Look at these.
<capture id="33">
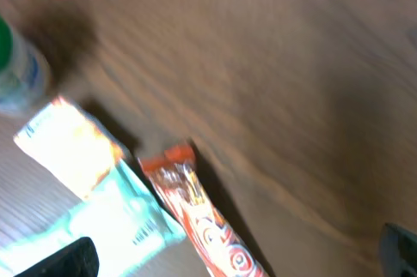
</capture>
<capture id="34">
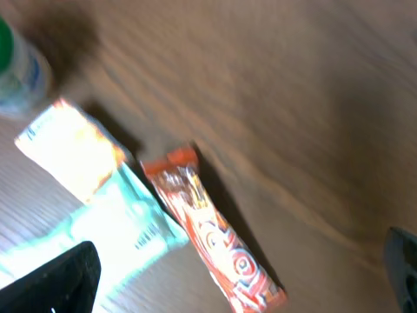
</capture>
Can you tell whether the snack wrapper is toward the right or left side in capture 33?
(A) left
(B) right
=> A
